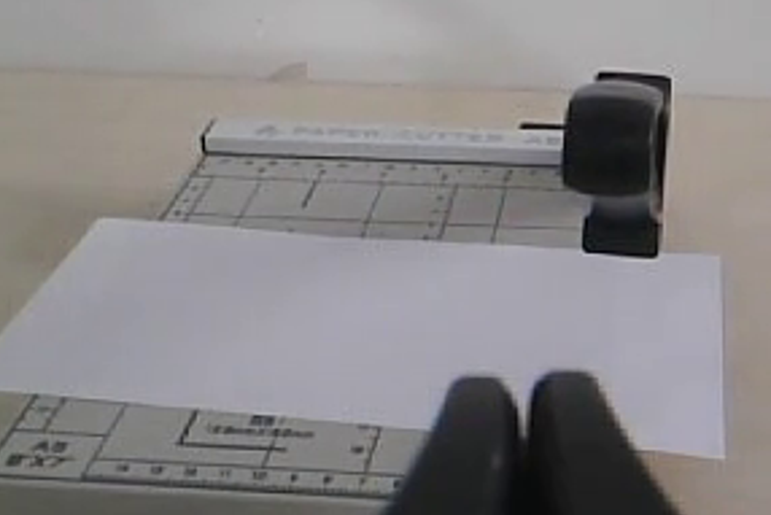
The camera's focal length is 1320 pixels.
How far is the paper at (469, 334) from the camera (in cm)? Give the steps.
Real size ≈ 24.0 cm
Edge pixels: (36, 295), (720, 357)
Size in pixels = √((720 - 36)² + (357 - 295)²) = 687 px
Distance from the camera = focal length · real size / size in pixels = 1320 · 24.0 / 687 = 46.1 cm
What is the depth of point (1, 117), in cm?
69.3
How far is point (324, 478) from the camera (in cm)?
38.5
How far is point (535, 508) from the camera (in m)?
0.096
